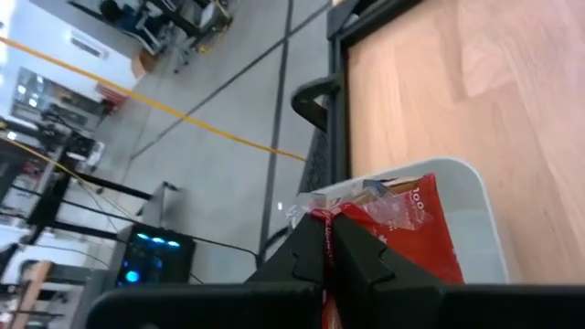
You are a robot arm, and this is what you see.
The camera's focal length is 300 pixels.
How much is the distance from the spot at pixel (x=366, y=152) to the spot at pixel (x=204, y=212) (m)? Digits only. 2.15
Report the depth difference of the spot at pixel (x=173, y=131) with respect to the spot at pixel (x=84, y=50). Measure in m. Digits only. -1.37
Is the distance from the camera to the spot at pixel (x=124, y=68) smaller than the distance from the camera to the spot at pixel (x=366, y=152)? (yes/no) No
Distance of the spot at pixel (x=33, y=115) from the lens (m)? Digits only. 4.78
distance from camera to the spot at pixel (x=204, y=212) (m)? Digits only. 2.28
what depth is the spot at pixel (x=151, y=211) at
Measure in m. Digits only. 2.77
